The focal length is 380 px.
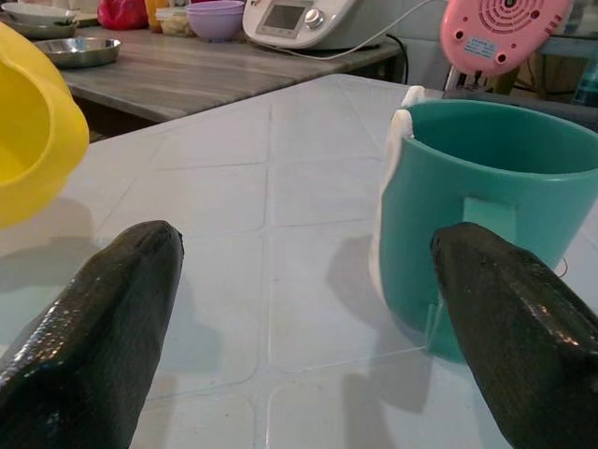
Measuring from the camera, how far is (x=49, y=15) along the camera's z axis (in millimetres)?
904

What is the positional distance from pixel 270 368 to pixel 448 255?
0.324ft

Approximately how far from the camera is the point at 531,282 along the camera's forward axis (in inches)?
2.58

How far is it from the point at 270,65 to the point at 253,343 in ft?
2.028

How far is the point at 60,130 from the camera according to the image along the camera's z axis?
15.4cm

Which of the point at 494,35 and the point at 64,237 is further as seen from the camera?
the point at 494,35

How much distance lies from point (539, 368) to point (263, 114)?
1.412ft

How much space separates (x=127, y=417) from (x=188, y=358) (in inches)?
3.95

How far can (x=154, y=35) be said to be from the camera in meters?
1.011

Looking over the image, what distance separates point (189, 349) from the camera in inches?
6.55

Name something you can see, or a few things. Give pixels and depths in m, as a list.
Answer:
- mug [486, 215]: 0.117 m

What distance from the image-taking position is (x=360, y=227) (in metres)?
0.249

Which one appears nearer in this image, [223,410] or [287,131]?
[223,410]

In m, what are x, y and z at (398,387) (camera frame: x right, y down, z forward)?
(0.041, 0.068, 0.153)

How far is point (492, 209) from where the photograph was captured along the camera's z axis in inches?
4.65

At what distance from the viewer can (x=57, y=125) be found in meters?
0.152

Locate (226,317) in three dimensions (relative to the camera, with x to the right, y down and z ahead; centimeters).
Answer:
(-3.4, 4.7, 18.2)

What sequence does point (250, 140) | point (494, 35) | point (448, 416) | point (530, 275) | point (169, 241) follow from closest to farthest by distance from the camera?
point (530, 275)
point (169, 241)
point (448, 416)
point (250, 140)
point (494, 35)
